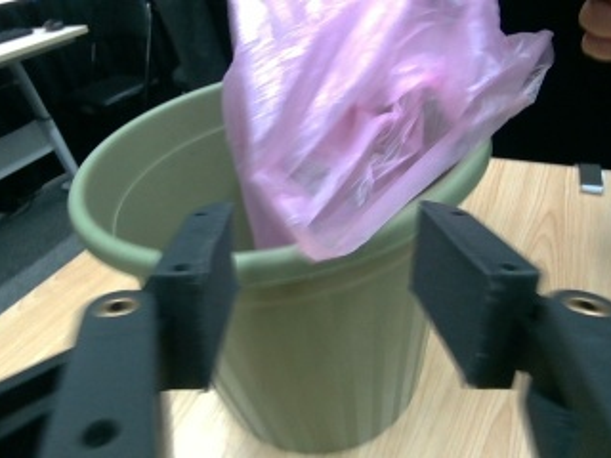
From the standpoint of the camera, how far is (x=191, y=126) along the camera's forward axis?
299 millimetres

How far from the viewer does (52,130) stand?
186.6cm

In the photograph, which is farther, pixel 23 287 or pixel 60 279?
pixel 23 287

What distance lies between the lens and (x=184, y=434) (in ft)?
0.987

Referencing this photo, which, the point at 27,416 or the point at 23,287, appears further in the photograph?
the point at 23,287

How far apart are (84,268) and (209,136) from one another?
0.281 meters

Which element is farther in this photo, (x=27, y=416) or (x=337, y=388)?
(x=337, y=388)

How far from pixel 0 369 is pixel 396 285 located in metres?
0.391

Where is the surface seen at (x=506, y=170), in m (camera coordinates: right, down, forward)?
(0.247, -0.072, 0.516)

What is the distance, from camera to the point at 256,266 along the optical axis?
5.57 inches

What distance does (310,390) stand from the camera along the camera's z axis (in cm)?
21.7

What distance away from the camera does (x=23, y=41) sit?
1478 millimetres

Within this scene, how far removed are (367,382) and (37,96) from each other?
208.0cm

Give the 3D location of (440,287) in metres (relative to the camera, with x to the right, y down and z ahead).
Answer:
(0.029, 0.013, 0.091)

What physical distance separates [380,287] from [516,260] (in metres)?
0.100

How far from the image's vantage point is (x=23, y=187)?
2.027 meters

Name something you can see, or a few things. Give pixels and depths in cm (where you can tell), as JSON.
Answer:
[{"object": "bag", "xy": [365, 124]}, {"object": "bin", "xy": [308, 352], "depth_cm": 19.2}]

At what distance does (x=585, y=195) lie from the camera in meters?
0.457
